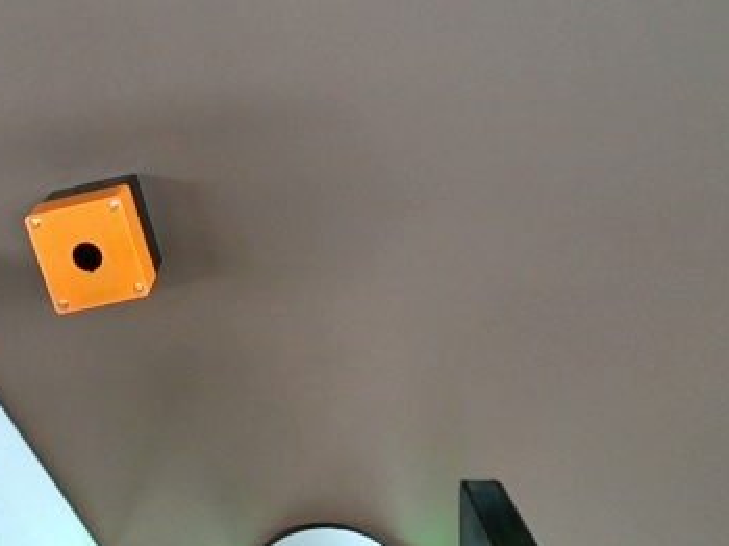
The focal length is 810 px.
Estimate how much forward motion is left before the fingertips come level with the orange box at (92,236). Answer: 41.0 centimeters.
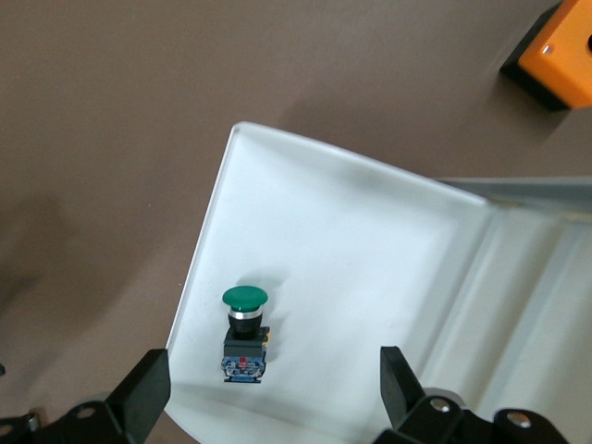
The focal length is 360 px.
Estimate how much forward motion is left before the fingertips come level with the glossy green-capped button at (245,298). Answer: 13.8 centimeters.
